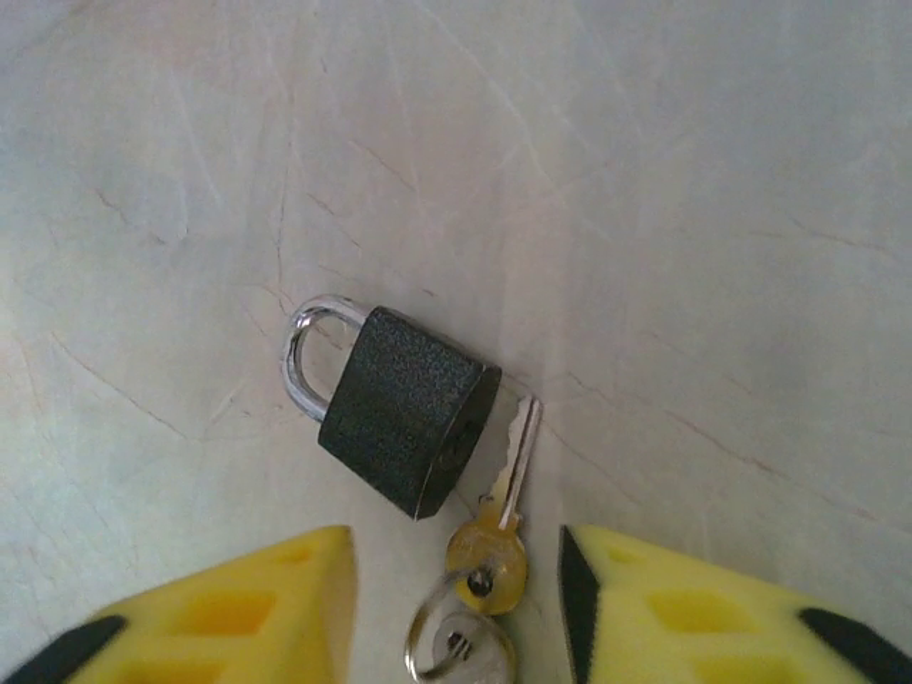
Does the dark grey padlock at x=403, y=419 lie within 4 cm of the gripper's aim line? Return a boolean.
True
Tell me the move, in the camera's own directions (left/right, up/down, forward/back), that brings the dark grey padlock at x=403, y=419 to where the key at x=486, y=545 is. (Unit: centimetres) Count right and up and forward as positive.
1.5, -2.3, 0.1
